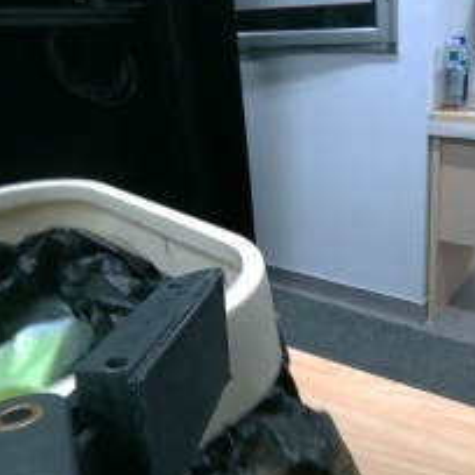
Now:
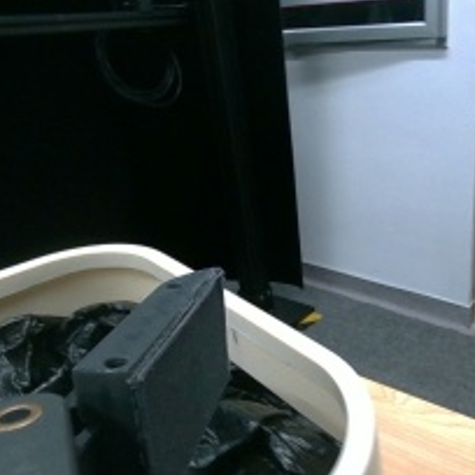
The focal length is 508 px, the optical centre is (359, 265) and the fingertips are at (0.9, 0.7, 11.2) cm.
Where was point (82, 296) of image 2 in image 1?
[34, 226]
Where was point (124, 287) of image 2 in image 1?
[73, 218]
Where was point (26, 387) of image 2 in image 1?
out of view
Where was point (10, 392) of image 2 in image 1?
out of view
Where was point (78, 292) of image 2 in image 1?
[29, 222]
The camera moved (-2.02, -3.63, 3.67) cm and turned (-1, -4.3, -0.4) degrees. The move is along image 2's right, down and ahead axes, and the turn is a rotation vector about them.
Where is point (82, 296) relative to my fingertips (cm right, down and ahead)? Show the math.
In image 1: (34, 226)
Lens distortion: small
Without the rotation = (34, 226) rotated by (1, 4.3, 0.4) degrees = (85, 217)
Parallax in y = 217 − 296 = -79 px
Pixels from centre = 217 − 265 = -48 px
Depth = (focal length × move down − pixels from centre × move ahead) / parallax = (508 × (-3.63) − (-48) × 3.67) / (-79) = (-1844.04 − (-176.16)) / (-79) = -1667.88 / (-79) = 21.1 cm
Right of the camera = (x − centre x) × depth / focal length = (82 − 359) × 21.1 / 508 = -11.5 cm
Down from the camera = (y − centre y) × depth / focal length = (296 − 265) × 21.1 / 508 = 1.3 cm
Offset = (right, down, depth) − fingertips = (-11.5, 1.3, 21.1) − (0.9, 0.7, 11.2) = (-12.4, 0.6, 9.9) cm
Would the fingertips close on that exact spot? no
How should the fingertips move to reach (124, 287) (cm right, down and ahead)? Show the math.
In image 1: (73, 218)
Lens distortion: small
Without the rotation = (73, 218) rotated by (1, 4.3, 0.4) degrees = (121, 209)
Parallax in y = 209 − 287 = -78 px
Pixels from centre = 209 − 265 = -56 px
Depth = (focal length × move down − pixels from centre × move ahead) / parallax = (508 × (-3.63) − (-56) × 3.67) / (-78) = (-1844.04 − (-205.52)) / (-78) = -1638.52 / (-78) = 21.0 cm
Right of the camera = (x − centre x) × depth / focal length = (124 − 359) × 21.0 / 508 = -9.7 cm
Down from the camera = (y − centre y) × depth / focal length = (287 − 265) × 21.0 / 508 = 0.9 cm
Offset = (right, down, depth) − fingertips = (-9.7, 0.9, 21.0) − (0.9, 0.7, 11.2) = (-10.6, 0.2, 9.8) cm
Would the fingertips close on that exact spot? no
